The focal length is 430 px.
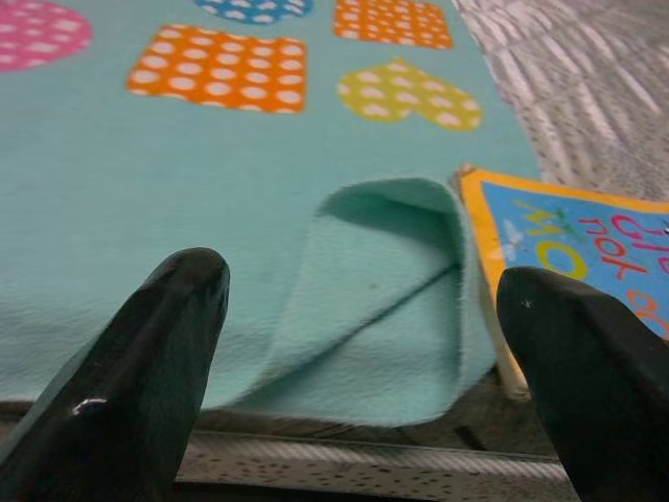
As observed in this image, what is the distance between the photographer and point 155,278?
8.0 cm

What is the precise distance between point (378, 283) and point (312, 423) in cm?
7.2

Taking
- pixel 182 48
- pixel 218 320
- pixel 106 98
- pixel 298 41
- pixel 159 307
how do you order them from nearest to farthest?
pixel 159 307 → pixel 218 320 → pixel 106 98 → pixel 182 48 → pixel 298 41

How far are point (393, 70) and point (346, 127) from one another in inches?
4.66

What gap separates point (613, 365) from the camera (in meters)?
0.063

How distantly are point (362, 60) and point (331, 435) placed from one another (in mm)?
333

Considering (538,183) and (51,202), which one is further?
(538,183)

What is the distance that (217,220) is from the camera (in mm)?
231

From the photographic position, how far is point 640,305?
0.232 metres

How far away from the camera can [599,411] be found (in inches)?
2.63

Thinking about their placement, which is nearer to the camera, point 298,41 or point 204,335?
point 204,335

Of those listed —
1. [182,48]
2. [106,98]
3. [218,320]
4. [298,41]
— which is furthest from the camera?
[298,41]

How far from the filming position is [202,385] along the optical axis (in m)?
0.085

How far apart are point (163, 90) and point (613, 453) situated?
0.338 metres

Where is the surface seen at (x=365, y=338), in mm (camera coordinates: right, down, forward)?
(12, 39, 193)

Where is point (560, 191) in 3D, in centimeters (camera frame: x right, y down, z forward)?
(15.6, -4.2, 29.8)

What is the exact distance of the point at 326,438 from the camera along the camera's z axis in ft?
0.699

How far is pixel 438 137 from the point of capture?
1.082 ft

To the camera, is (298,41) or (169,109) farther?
(298,41)

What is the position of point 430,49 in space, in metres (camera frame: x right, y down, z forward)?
(0.094, -0.211, 0.441)

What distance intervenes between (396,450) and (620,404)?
0.581 feet

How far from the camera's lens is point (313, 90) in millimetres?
348

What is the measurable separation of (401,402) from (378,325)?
34 millimetres
